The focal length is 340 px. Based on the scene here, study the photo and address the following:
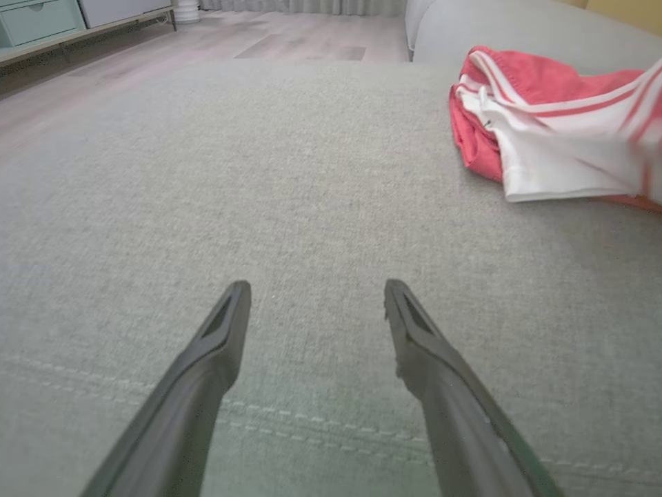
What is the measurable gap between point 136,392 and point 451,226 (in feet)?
0.547

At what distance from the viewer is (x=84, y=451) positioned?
0.115 m

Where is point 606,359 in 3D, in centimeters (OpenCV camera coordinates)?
(11.4, 4.6, 13.9)

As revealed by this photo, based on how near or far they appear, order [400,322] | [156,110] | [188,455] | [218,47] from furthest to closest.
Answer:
1. [218,47]
2. [156,110]
3. [400,322]
4. [188,455]

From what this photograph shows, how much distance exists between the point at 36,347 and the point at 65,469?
56 mm

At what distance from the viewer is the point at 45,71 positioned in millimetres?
1684

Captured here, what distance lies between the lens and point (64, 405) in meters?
0.124

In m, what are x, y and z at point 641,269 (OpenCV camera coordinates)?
(0.152, 0.010, 0.166)

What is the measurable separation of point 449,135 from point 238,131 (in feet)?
0.507

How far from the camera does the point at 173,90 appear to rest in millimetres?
339

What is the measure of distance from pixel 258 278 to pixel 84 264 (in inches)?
3.66

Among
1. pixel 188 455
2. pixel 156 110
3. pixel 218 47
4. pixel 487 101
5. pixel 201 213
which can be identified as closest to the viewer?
pixel 188 455

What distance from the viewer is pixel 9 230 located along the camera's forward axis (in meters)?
0.185

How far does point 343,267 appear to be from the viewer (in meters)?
0.166

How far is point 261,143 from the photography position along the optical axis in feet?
0.790

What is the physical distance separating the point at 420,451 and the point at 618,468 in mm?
70

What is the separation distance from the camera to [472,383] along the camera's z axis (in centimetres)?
7.2

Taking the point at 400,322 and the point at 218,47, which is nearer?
the point at 400,322

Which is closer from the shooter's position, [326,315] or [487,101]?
[326,315]

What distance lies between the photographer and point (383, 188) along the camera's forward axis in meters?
0.205

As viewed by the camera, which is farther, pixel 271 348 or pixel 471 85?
pixel 471 85

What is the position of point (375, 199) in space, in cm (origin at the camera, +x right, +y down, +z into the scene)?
(2.6, -2.8, 19.9)

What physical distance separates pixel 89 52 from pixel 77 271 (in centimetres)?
257.2
